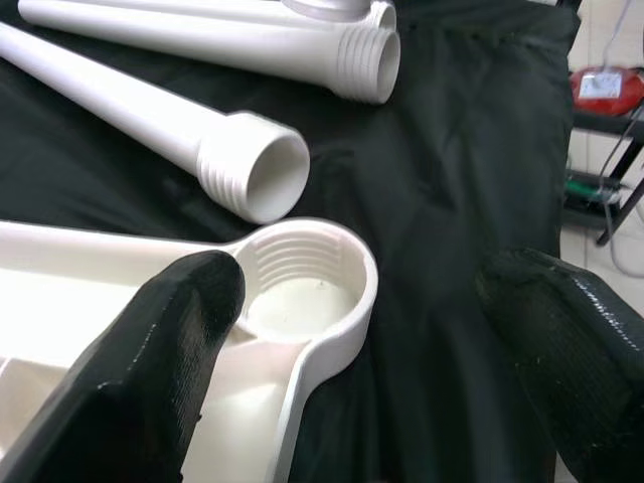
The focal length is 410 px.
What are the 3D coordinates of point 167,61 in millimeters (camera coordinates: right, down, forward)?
(-129, -143, 327)

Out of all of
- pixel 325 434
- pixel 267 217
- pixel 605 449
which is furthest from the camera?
pixel 267 217

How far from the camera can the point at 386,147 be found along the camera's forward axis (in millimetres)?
239

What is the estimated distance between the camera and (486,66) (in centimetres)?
29.8

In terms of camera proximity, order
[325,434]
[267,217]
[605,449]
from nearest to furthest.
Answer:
[605,449] < [325,434] < [267,217]

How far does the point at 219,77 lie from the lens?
30.3cm

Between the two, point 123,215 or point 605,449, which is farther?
point 123,215

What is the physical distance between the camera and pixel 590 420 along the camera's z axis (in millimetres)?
64

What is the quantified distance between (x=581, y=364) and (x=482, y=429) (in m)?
0.078

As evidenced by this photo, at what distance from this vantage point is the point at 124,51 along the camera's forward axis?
0.342 m

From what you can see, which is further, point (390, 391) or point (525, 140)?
point (525, 140)

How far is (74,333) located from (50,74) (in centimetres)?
20.7

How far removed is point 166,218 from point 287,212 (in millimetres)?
63

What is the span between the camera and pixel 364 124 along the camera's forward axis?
256mm

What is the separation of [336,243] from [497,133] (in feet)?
0.458

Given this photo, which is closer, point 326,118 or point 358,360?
point 358,360

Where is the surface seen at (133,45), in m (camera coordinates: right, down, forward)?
(-0.162, -0.161, 0.336)

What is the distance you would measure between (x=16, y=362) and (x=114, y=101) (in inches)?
6.12

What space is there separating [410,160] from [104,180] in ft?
0.578

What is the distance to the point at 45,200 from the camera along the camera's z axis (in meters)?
0.227

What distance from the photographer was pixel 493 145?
23.7cm

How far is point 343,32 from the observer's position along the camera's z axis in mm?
249

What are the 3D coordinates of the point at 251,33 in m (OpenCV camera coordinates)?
(-0.052, -0.138, 0.274)
